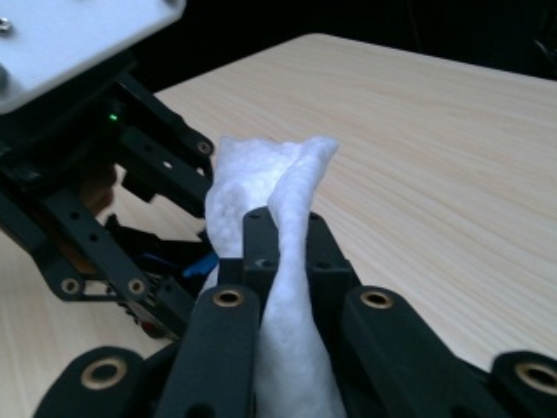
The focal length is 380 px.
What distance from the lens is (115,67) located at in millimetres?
136

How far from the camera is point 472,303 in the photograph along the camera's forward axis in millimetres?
216

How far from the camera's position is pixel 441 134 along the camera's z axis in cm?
34.7

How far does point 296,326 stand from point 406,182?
255 millimetres

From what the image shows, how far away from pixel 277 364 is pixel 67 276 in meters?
0.092

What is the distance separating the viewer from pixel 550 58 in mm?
1420

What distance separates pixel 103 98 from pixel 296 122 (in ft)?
0.888

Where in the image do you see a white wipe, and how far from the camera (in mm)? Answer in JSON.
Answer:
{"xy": [265, 187], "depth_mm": 107}

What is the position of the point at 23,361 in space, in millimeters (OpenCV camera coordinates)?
(-151, 91, 208)

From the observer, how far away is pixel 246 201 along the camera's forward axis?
106 mm

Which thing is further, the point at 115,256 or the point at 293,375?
the point at 115,256

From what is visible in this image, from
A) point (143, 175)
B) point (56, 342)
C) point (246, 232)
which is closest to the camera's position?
point (246, 232)

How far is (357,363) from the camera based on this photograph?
6.5cm

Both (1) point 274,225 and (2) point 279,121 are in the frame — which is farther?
(2) point 279,121

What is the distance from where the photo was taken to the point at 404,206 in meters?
0.281

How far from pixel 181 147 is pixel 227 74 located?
397 millimetres

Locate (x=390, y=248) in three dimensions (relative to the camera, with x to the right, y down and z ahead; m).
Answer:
(0.072, 0.025, 0.252)

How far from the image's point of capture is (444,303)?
0.218 metres
